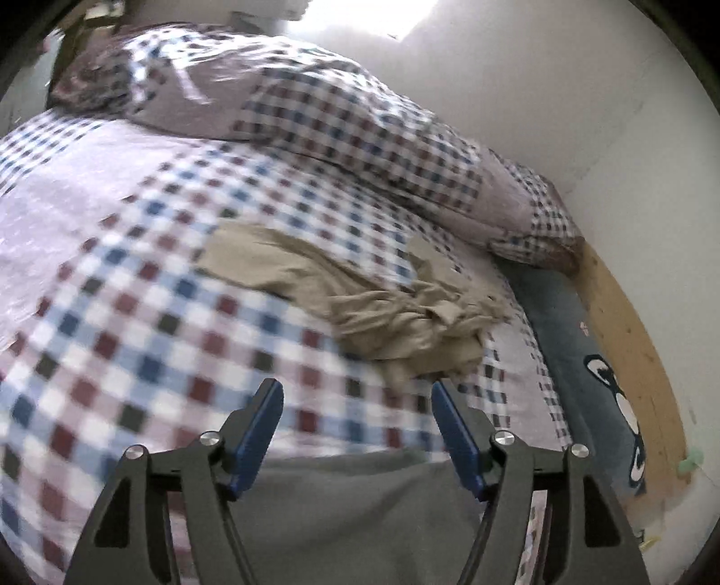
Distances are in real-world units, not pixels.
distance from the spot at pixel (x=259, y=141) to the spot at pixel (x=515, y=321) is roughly 0.803m
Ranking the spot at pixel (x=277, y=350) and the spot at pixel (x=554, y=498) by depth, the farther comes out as the spot at pixel (x=277, y=350).
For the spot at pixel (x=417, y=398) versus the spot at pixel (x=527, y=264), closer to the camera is the spot at pixel (x=417, y=398).
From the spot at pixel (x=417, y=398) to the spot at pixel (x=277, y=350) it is 0.183m.
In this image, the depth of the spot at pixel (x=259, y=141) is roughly 0.486m.
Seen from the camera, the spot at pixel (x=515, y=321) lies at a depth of 0.703m.
